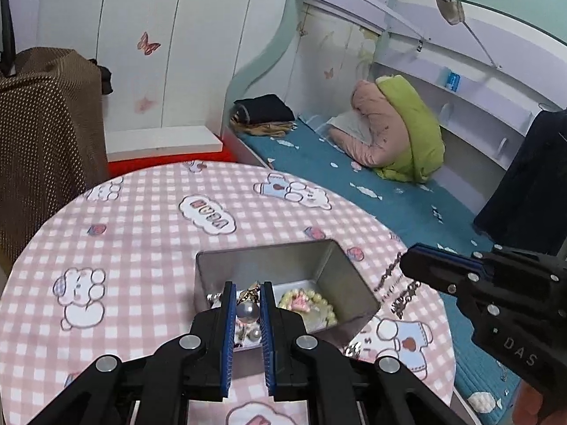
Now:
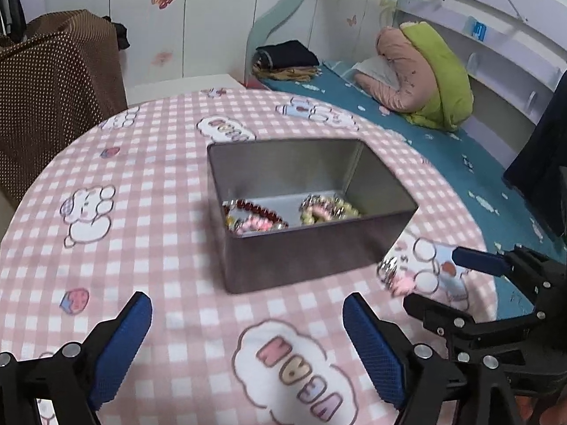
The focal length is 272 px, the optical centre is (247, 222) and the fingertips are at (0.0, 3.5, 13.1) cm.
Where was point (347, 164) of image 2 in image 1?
[319, 259]
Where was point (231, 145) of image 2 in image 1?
[216, 252]
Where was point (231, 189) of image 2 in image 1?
[213, 283]
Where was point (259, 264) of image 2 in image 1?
[242, 356]
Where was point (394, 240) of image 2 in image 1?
[358, 331]
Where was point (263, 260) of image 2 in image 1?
[245, 353]
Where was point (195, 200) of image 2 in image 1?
[181, 292]
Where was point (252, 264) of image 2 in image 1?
[236, 357]
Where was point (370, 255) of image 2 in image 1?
[338, 343]
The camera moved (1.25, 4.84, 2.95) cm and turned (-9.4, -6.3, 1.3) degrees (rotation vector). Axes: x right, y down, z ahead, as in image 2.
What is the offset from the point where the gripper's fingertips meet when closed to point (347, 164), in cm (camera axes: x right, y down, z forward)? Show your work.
In image 1: (319, 259)
Lens distortion: too large to triangulate
Estimated depth ≈ 24.8 cm
Right of the camera ≈ 9.7 cm
Down from the camera ≈ -5.6 cm
Offset = (right, down, depth) - fingertips = (9.7, -5.6, 24.8) - (0.0, 3.5, 13.1) = (9.7, -9.1, 11.7) cm
Would the fingertips close on that exact spot? no
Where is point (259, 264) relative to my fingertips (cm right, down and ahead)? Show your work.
In image 1: (242, 356)
Lens distortion: too large to triangulate
Estimated depth ≈ 16.7 cm
Right of the camera = (x - centre x) * depth / focal length = (259 - 247) * 16.7 / 272 = 0.7 cm
Down from the camera = (y - centre y) * depth / focal length = (264 - 222) * 16.7 / 272 = 2.6 cm
Offset = (right, down, depth) - fingertips = (0.7, 2.6, 16.7) - (0.0, 3.5, 13.1) = (0.7, -0.9, 3.6) cm
Would the fingertips close on that exact spot? no
